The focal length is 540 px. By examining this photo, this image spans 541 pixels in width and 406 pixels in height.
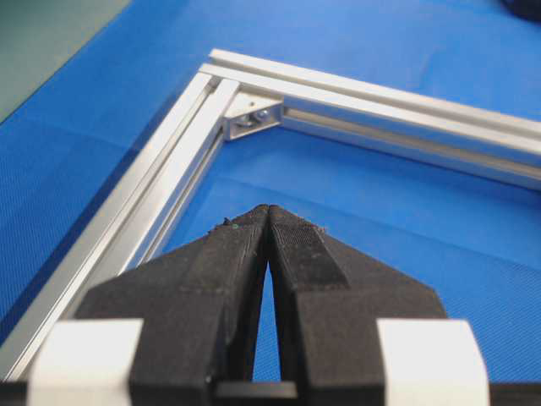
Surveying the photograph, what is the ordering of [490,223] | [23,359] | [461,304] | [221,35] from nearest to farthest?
[23,359] → [461,304] → [490,223] → [221,35]

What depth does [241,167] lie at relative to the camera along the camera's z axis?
1.050 feet

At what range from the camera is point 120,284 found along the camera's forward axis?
8.0 centimetres

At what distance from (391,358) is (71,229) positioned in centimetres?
24.6

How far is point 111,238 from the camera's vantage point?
0.24 m

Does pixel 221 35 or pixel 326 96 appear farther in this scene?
pixel 221 35

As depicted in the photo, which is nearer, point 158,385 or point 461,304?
point 158,385

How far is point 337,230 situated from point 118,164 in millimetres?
133

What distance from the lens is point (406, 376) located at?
0.203ft

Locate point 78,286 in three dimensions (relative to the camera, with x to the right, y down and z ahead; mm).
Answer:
(-76, 36, 225)

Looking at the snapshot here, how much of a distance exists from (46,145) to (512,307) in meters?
0.27

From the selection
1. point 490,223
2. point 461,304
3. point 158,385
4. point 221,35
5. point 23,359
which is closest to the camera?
point 158,385

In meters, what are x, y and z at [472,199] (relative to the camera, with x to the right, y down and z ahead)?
(0.123, 0.000, 0.312)

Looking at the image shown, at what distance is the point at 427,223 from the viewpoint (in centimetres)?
29.7

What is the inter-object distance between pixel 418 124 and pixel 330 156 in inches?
2.14

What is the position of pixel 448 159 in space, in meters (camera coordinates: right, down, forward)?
(0.112, -0.024, 0.321)

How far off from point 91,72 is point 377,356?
35.7 centimetres

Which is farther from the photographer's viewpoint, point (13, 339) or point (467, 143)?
point (467, 143)

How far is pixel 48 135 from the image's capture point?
0.33 m

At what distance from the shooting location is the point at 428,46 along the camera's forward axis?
0.42 meters

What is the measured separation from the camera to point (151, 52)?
0.40 m

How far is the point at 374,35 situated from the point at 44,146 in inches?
10.47

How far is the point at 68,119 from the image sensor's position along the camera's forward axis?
0.34 metres
